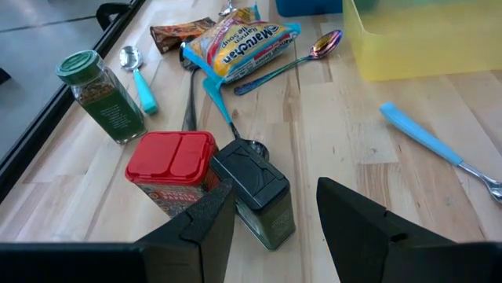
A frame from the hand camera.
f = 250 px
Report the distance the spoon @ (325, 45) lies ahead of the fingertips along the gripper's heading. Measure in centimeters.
Roughly 28.7 centimeters ahead of the tips.
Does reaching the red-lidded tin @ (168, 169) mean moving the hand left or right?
Pretty sure it's left.
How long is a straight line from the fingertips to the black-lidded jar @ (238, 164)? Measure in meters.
approx 0.069 meters
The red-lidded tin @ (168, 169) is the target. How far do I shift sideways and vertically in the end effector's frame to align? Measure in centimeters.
Go 7.2 centimeters left and 2.5 centimeters down.
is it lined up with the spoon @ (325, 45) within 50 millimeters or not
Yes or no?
No.
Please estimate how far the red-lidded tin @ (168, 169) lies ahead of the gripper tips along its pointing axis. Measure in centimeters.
I'd say 7.0 centimeters.
